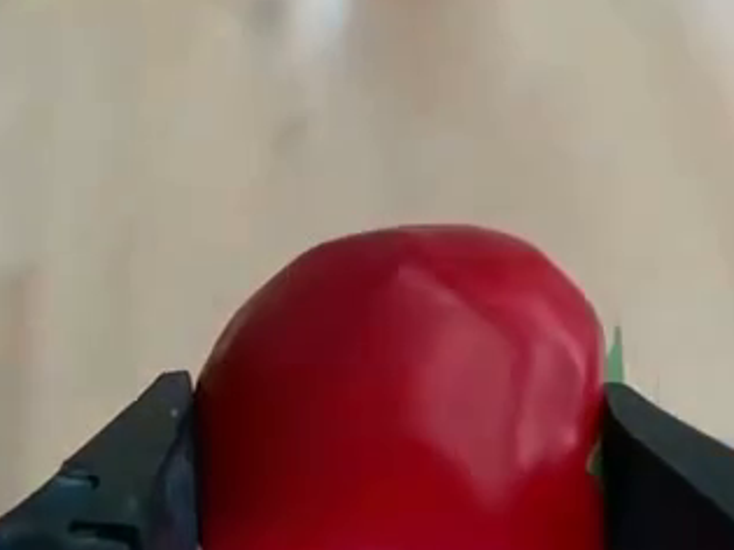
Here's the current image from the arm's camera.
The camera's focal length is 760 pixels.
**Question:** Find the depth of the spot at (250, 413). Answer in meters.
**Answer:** About 0.089 meters from the camera.

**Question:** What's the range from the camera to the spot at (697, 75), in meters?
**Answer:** Around 0.510 meters.

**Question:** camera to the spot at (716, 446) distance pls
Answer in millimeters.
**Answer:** 84 millimeters or so.

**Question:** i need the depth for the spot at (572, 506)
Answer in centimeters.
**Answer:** Approximately 8.8 centimeters.

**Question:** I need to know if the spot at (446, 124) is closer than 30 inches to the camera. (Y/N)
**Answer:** Y.

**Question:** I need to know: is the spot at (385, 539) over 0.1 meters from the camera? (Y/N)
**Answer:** N.

